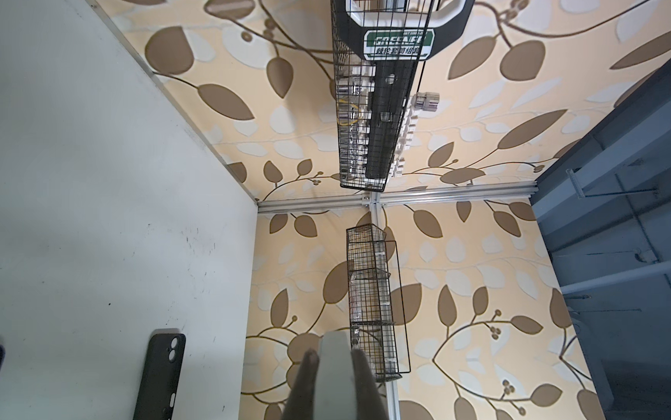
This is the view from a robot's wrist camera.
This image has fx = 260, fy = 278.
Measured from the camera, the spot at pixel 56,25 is 31cm away.
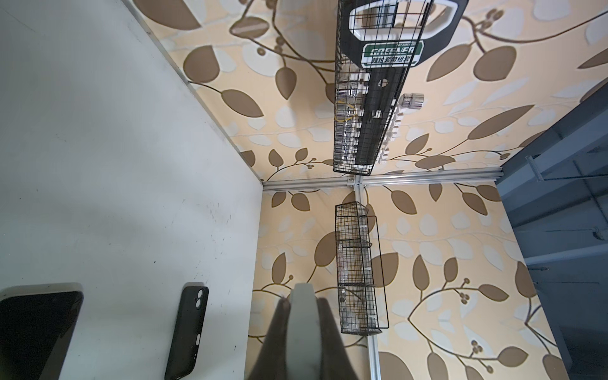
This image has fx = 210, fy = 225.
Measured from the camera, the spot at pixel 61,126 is 25cm away.
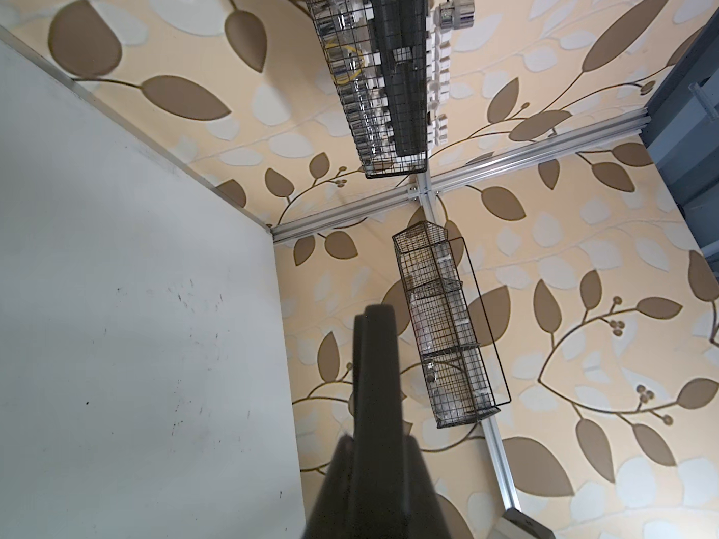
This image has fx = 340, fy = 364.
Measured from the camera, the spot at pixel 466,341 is 72cm away.
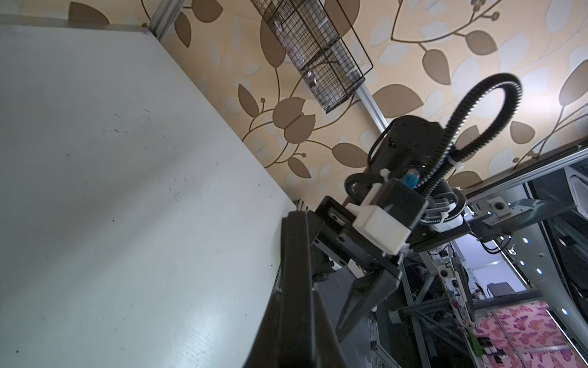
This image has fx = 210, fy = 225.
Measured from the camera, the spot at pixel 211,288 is 44cm away.
